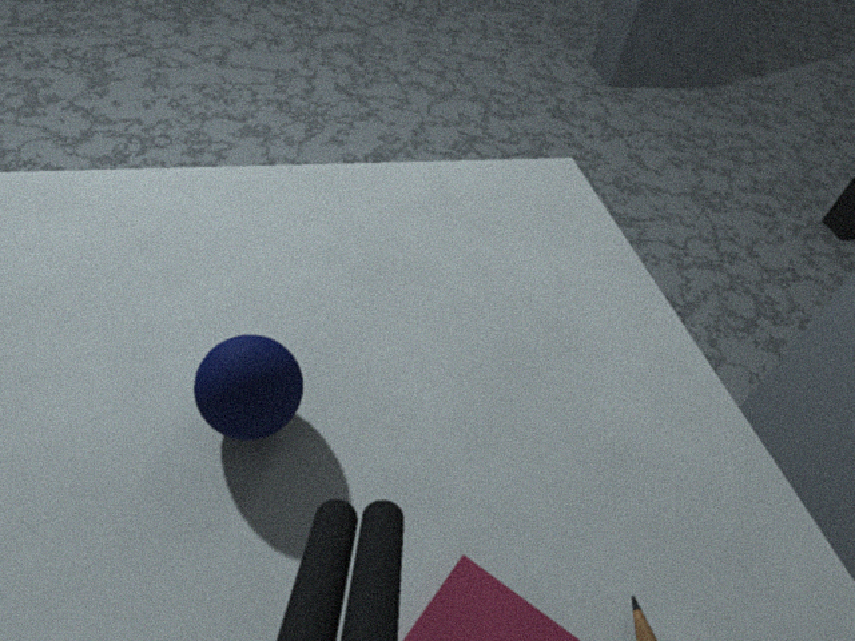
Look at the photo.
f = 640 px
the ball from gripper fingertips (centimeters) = 7
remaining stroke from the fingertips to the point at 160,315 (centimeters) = 12
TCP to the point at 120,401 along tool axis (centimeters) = 8
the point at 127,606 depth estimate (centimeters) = 20
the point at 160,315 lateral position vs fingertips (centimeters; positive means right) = -10
